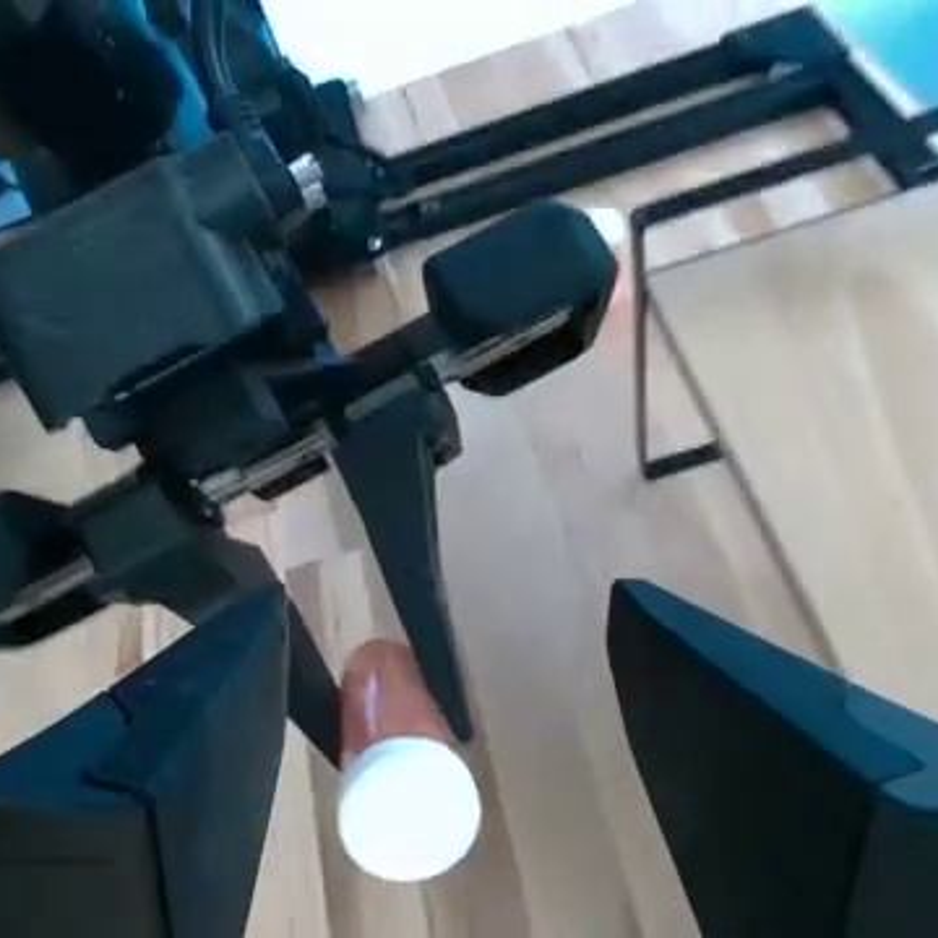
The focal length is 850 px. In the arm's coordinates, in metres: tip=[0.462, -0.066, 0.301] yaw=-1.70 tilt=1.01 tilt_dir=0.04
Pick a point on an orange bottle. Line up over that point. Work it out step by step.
Orange bottle: pixel (407, 809)
Going straight down, the gripper lands at: (572, 859)
Error right in the picture ≈ -0.021 m
Error up in the picture ≈ -0.010 m (measured in the arm's xy plane; from this camera angle, the point appears above the landing spot)
Picture right, in the arm's axes = (cos(yaw), sin(yaw)) = (cos(-1.70), sin(-1.70)) = (-0.129, -0.992)
Picture up, in the arm's axes = (-sin(yaw), cos(yaw)) = (0.992, -0.129)
Move = error right · picture right + error up · picture up = -0.021 · (-0.129, -0.992) + (-0.010) · (0.992, -0.129) = (-0.007, 0.022) m
Target = tip + move = (0.462, -0.066) + (-0.007, 0.022) = (0.455, -0.044) m
Length of the move = √((-0.007)² + 0.022²) = 0.023 m
Lined up before moving (within 0.02 m)? 0.023 ≥ 0.02, so no
